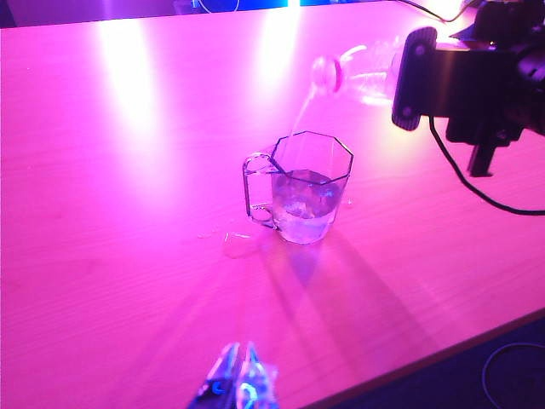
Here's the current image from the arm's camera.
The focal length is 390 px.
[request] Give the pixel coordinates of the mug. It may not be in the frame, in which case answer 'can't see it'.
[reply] (309, 189)
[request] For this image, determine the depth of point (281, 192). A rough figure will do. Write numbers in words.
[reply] Thirty-eight centimetres.
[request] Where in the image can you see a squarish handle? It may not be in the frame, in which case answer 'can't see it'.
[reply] (255, 189)
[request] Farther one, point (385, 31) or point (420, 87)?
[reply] Point (385, 31).
